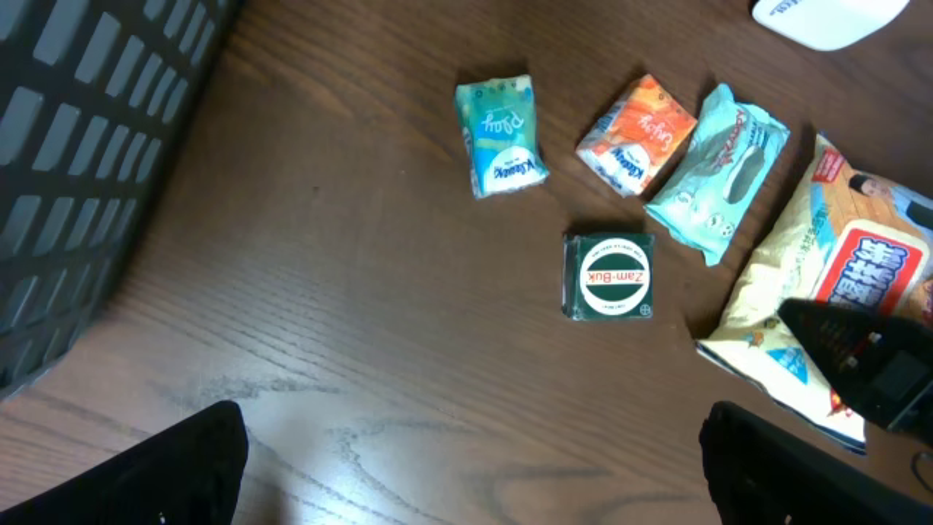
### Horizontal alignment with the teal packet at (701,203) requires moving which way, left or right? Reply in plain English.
Right for the teal packet at (701,203).

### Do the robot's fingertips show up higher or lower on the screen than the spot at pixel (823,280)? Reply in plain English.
In the shot, the robot's fingertips appear lower than the spot at pixel (823,280).

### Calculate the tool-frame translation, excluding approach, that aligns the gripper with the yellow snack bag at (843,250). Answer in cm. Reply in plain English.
You'd move 27.7 centimeters right and 7.2 centimeters down.

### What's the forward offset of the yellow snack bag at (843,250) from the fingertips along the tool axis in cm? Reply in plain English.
24.7 centimeters.

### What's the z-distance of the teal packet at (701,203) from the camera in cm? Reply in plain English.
34.0 centimeters.

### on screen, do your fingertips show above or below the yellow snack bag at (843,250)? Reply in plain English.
In the shot, the fingertips are below the yellow snack bag at (843,250).

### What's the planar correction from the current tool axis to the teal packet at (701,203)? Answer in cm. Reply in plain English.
It's 16.7 centimeters right and 3.9 centimeters down.

